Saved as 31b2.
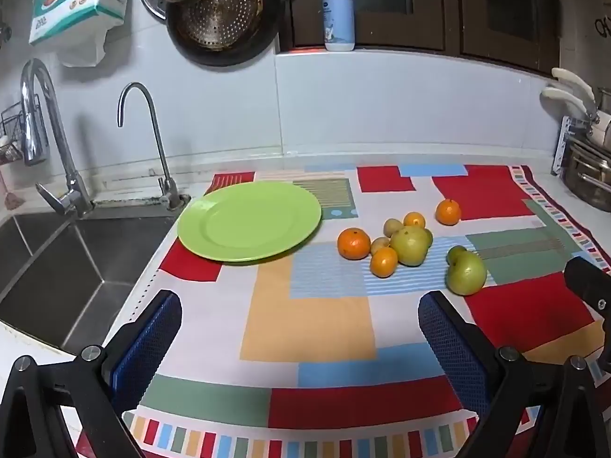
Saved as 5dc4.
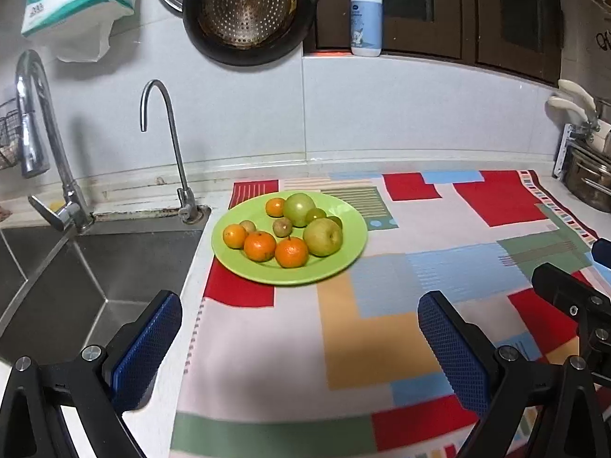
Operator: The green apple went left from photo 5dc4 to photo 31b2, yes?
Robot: No.
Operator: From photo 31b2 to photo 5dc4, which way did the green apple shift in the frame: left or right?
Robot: Left.
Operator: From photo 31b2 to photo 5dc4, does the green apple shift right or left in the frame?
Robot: Left.
